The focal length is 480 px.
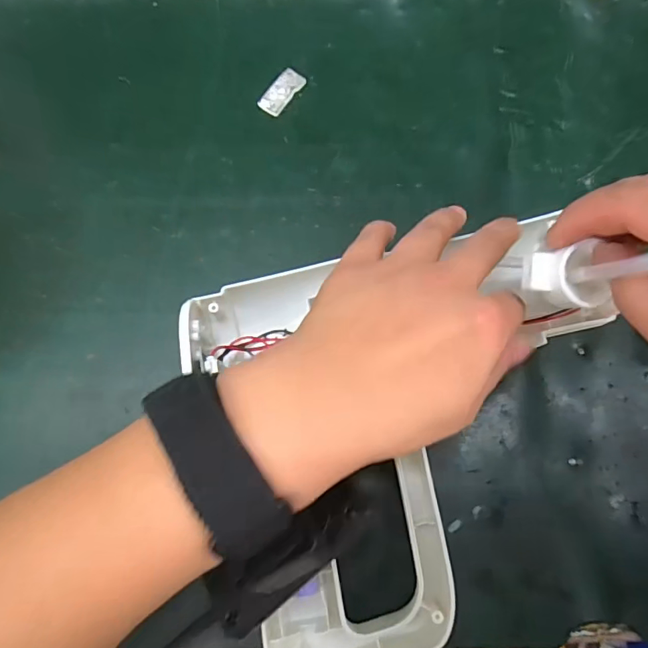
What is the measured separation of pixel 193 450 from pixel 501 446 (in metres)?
0.171

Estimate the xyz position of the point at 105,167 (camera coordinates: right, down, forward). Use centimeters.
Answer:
(-13.5, -9.7, 29.9)

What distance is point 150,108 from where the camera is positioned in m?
0.313

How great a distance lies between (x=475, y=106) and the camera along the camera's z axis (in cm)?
30.8

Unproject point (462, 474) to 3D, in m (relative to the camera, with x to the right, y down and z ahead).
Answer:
(0.072, 0.079, 0.251)

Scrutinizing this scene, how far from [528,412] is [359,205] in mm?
152

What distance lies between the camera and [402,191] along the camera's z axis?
296mm

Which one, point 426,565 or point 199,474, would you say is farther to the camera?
point 426,565

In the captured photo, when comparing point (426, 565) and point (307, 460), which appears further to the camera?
point (426, 565)

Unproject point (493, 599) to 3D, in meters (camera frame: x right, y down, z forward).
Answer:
(0.081, 0.132, 0.231)

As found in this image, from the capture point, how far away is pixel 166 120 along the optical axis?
1.017 feet

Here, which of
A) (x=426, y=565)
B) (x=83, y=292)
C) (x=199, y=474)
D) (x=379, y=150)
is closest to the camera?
(x=199, y=474)

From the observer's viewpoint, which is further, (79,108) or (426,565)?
(79,108)

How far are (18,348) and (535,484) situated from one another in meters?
0.281

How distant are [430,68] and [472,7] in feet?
0.184

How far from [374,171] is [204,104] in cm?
11.8

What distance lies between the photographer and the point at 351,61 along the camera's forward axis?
0.320 metres

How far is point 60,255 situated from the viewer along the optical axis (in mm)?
277

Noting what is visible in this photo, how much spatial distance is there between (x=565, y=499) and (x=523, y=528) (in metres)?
0.029

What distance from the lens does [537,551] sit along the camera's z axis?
23.5 centimetres

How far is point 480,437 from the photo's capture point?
0.254 metres

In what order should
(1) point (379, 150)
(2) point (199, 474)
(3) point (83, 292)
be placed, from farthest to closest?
(1) point (379, 150) → (3) point (83, 292) → (2) point (199, 474)

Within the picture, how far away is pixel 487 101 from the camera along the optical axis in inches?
12.12
